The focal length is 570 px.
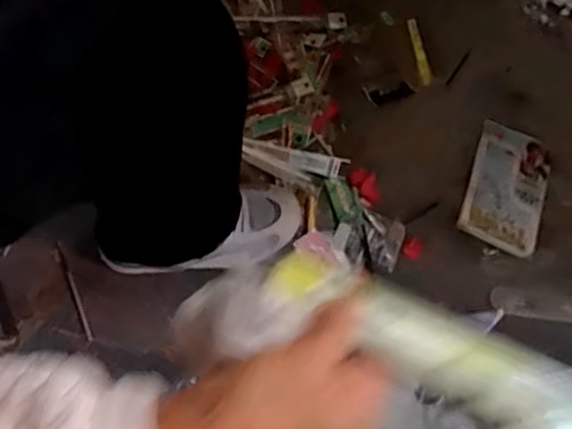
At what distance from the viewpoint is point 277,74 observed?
0.796 meters

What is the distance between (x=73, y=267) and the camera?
68.3cm

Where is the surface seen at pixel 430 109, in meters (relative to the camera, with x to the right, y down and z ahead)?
(0.188, -0.145, 0.799)

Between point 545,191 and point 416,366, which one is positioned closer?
point 416,366

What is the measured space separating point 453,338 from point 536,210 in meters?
0.568

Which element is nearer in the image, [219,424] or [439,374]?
[219,424]

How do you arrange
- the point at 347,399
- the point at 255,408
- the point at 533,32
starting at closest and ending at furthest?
1. the point at 255,408
2. the point at 347,399
3. the point at 533,32

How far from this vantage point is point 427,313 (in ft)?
1.024

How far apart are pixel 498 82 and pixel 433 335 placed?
2.233 ft

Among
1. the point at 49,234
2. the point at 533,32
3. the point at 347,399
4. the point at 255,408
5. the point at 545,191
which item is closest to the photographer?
the point at 255,408

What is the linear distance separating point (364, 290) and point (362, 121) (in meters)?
0.514

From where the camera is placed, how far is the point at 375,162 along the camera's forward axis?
0.805 metres

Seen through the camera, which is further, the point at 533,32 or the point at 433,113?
the point at 533,32

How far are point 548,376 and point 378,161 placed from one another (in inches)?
20.74

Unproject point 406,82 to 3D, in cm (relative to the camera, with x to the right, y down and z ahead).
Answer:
(16.6, -19.1, 83.4)

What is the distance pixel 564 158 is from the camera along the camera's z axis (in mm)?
860

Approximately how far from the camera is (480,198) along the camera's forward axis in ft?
2.641

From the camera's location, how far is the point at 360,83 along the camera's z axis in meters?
0.827

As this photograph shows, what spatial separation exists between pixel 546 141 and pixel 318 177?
0.360m

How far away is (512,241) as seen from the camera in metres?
0.798

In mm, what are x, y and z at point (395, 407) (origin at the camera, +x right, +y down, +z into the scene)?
(119, 218, 716)

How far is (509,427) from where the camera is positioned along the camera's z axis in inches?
11.92

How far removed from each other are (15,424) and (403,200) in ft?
2.053
